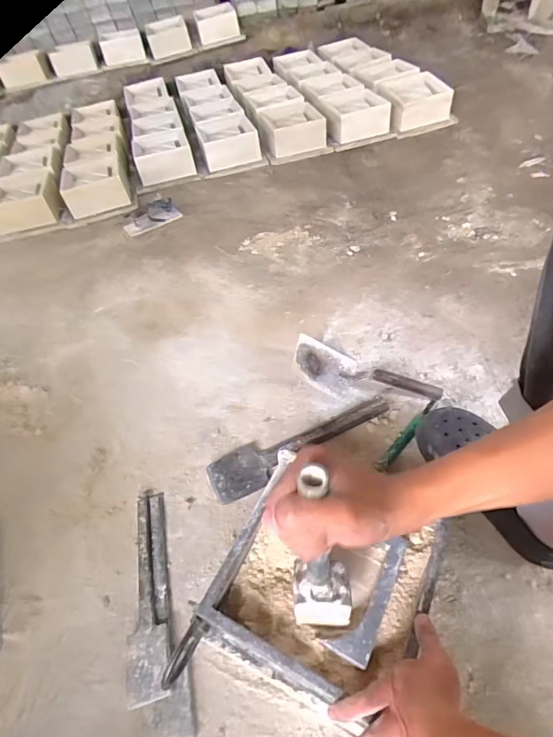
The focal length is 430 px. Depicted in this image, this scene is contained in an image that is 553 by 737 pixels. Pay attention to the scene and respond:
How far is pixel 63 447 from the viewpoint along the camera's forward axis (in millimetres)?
814

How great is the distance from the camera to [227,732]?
0.517m

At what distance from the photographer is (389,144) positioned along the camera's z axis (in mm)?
1579

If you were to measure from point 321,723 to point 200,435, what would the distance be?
0.454 m

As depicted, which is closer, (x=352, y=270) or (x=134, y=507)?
(x=134, y=507)

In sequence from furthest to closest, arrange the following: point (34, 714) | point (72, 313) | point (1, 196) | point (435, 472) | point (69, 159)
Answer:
point (69, 159), point (1, 196), point (72, 313), point (34, 714), point (435, 472)

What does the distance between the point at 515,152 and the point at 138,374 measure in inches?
59.74

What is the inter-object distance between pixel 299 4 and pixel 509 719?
2.680m

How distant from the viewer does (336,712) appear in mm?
417

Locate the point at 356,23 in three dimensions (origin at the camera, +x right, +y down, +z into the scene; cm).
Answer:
(40.5, -176.2, 214.1)

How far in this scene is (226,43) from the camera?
176.0cm

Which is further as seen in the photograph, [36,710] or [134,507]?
[134,507]

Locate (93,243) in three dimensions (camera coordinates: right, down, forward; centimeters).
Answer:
(-55.6, -38.0, 129.5)

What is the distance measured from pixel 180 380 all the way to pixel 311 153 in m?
1.069

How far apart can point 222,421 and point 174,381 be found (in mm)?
155

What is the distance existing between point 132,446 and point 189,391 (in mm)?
150

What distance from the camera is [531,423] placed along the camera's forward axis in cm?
32.3

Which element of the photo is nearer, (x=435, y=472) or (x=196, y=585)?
(x=435, y=472)

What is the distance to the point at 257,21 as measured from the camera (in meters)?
1.853

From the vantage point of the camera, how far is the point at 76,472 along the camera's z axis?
2.541 feet

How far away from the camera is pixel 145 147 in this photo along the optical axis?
1507 mm

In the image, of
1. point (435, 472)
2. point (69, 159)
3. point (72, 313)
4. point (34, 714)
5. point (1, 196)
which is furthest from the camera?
point (69, 159)

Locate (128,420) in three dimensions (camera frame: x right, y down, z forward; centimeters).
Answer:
(-28.6, 10.1, 83.2)
